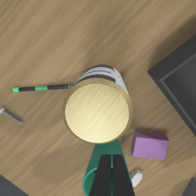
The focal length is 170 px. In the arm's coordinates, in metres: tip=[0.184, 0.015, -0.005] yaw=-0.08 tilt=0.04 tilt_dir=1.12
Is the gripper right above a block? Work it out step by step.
Block: pixel (149, 145)
Where the gripper would land: (111, 119)
Error right in the image ≈ 0.065 m
Error up in the image ≈ -0.095 m
Image right, in the arm's axes = (cos(yaw), sin(yaw)) = (cos(-0.08), sin(-0.08)) = (0.997, -0.080)
Image up, in the arm's axes = (-sin(yaw), cos(yaw)) = (0.080, 0.997)
Move = error right × image right + error up × image up = 0.065 × (0.997, -0.080) + (-0.095) × (0.080, 0.997) = (0.057, -0.100) m
New position = tip + move = (0.184, 0.015) + (0.057, -0.100) = (0.241, -0.085) m
Length of the move = √(0.057² + (-0.100)²) = 0.115 m
Lined up (within 0.02 m)? 0.115 ≥ 0.02, so no
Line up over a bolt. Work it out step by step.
Bolt: pixel (10, 115)
Where the gripper would land: (111, 119)
Error right in the image ≈ -0.168 m
Error up in the image ≈ -0.046 m, ignoring height (the point only appears above the landing spot because of the viewpoint)
Image right, in the arm's axes = (cos(yaw), sin(yaw)) = (cos(-0.08), sin(-0.08)) = (0.997, -0.080)
Image up, in the arm's axes = (-sin(yaw), cos(yaw)) = (0.080, 0.997)
Move = error right × image right + error up × image up = -0.168 × (0.997, -0.080) + (-0.046) × (0.080, 0.997) = (-0.171, -0.032) m
New position = tip + move = (0.184, 0.015) + (-0.171, -0.032) = (0.013, -0.017) m
Length of the move = √((-0.171)² + (-0.032)²) = 0.174 m
Lined up to begin with (within 0.02 m)? 0.174 ≥ 0.02, so no
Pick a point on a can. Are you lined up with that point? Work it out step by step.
Can: pixel (98, 106)
Where the gripper would land: (111, 119)
Error right in the image ≈ -0.012 m
Error up in the image ≈ 0.012 m
Image right, in the arm's axes = (cos(yaw), sin(yaw)) = (cos(-0.08), sin(-0.08)) = (0.997, -0.080)
Image up, in the arm's axes = (-sin(yaw), cos(yaw)) = (0.080, 0.997)
Move = error right × image right + error up × image up = -0.012 × (0.997, -0.080) + 0.012 × (0.080, 0.997) = (-0.011, 0.013) m
New position = tip + move = (0.184, 0.015) + (-0.011, 0.013) = (0.173, 0.028) m
Length of the move = √((-0.011)² + 0.013²) = 0.017 m
Lined up (within 0.02 m)? 0.017 < 0.02, so yes
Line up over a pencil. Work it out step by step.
Pencil: pixel (42, 87)
Where the gripper would land: (111, 119)
Error right in the image ≈ -0.108 m
Error up in the image ≈ 0.001 m
Image right, in the arm's axes = (cos(yaw), sin(yaw)) = (cos(-0.08), sin(-0.08)) = (0.997, -0.080)
Image up, in the arm's axes = (-sin(yaw), cos(yaw)) = (0.080, 0.997)
Move = error right × image right + error up × image up = -0.108 × (0.997, -0.080) + 0.001 × (0.080, 0.997) = (-0.108, 0.010) m
New position = tip + move = (0.184, 0.015) + (-0.108, 0.010) = (0.076, 0.025) m
Length of the move = √((-0.108)² + 0.010²) = 0.108 m
Lined up to begin with (within 0.02 m)? 0.108 ≥ 0.02, so no
